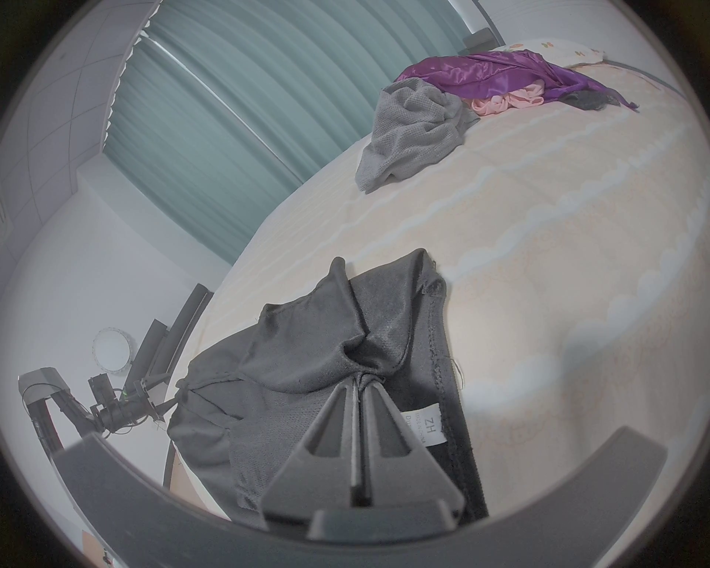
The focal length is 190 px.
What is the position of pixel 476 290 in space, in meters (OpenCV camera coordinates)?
(0.072, 0.004, 0.102)

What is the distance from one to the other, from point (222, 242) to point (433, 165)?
2525 millimetres

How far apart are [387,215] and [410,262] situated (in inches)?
4.32

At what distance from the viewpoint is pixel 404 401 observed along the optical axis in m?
0.09

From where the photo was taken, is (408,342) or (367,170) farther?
(367,170)

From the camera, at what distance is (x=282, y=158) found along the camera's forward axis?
51.77 inches

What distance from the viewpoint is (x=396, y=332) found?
108mm

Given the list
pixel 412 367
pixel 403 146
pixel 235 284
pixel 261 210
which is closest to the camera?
pixel 412 367

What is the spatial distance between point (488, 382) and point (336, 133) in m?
1.60

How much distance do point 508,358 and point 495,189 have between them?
0.14 m

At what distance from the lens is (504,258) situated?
0.10 meters

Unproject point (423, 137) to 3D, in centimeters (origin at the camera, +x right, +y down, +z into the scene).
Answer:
(8.6, -18.4, 19.6)

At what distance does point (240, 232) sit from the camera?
192.5cm

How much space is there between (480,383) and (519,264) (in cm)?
7.1

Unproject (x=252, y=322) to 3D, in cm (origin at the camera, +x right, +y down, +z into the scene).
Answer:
(-17.0, 6.3, 29.1)

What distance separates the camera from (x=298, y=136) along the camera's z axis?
1.19m

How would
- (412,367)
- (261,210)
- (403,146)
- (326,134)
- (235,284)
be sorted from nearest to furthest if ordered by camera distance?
1. (412,367)
2. (403,146)
3. (235,284)
4. (326,134)
5. (261,210)

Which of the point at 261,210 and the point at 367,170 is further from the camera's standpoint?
the point at 261,210

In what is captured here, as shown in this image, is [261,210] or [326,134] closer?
[326,134]

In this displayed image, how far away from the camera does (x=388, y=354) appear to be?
0.10 m

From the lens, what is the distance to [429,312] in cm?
10.8

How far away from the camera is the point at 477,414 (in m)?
0.07

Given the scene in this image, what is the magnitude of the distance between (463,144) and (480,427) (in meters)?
0.31
